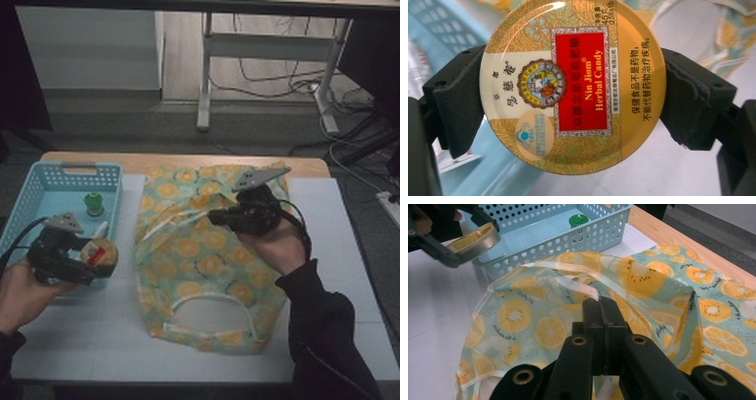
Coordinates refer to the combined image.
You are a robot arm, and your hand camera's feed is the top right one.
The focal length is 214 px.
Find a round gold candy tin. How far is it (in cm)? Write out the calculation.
Location: (573, 80)
Edge pixels: (479, 81), (664, 81)
Size in the image = 664 - 479 = 185 px
True size ~ 6.3 cm
Distance = focal length * true size / size in the image = 214 * 6.3 / 185 = 7.3 cm
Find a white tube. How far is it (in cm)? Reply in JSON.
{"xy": [409, 54], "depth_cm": 17.9}
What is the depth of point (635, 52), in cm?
7.2
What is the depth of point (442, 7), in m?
0.139
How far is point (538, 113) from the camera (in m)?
0.072
